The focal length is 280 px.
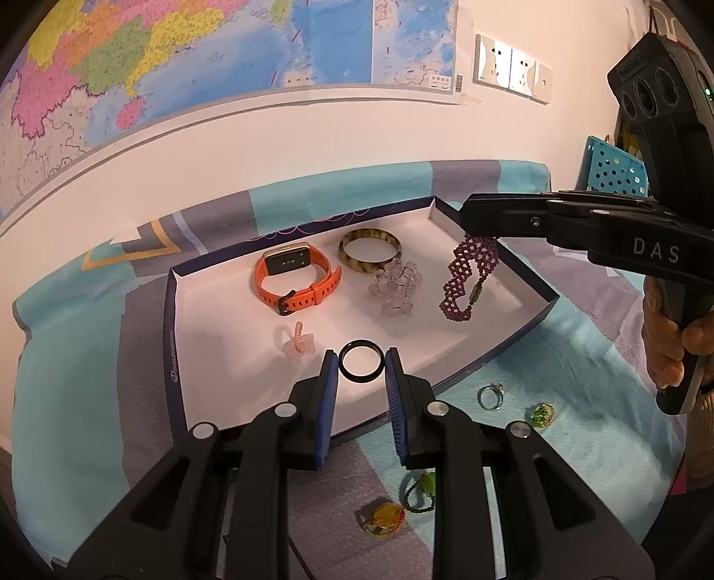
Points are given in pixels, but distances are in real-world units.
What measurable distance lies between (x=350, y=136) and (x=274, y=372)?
278mm

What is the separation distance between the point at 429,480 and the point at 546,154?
685mm

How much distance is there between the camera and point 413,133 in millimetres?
333

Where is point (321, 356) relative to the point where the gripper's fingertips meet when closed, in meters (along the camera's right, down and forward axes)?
(-0.026, 0.013, 0.055)

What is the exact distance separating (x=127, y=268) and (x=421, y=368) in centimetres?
33.5

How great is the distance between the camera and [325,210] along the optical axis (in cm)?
32.5

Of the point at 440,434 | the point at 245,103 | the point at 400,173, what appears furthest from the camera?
the point at 400,173

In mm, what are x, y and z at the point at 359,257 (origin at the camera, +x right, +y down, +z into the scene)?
(0, -29, 262)

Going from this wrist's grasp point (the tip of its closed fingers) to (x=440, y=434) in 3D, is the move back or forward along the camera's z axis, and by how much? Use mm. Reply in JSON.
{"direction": "back", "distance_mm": 60}

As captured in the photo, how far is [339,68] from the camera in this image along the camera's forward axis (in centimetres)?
23.5

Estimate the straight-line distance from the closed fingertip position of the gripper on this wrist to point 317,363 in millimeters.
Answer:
61

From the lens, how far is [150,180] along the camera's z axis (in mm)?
219

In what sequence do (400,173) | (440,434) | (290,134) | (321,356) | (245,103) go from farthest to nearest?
(400,173)
(290,134)
(245,103)
(321,356)
(440,434)

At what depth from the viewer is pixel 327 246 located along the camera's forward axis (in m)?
0.269

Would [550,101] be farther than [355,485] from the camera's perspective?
Yes

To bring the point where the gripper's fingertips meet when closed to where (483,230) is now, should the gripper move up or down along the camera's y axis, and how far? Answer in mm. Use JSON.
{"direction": "up", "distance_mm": 63}

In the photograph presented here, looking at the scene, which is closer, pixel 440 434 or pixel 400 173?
pixel 440 434

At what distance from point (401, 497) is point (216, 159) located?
1.112 feet

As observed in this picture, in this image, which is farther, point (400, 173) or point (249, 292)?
point (400, 173)

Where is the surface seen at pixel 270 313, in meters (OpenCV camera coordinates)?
(-0.071, 0.020, 0.211)

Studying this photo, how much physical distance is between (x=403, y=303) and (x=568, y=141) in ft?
2.313

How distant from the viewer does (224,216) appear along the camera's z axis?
27.2 cm

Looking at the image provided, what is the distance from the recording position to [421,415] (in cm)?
7.7

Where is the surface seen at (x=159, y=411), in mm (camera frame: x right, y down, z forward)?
(-142, 88, 141)

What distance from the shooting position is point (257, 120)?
0.240 metres

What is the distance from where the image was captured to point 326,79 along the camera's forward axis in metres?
0.240

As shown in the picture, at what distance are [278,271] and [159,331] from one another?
12.4 cm
